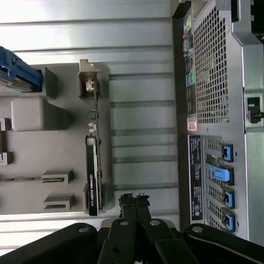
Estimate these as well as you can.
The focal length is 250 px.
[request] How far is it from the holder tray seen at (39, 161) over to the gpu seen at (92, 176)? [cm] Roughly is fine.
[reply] Looks like 11 centimetres.
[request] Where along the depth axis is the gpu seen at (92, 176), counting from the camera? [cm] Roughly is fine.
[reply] I'd estimate 28 centimetres.
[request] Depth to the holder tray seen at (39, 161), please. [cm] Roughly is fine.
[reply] 35 centimetres or so.
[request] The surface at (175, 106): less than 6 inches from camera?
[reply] No
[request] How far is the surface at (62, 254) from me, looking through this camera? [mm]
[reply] 88 millimetres or so.
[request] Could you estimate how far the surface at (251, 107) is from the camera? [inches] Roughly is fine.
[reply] Depth: 8 inches.
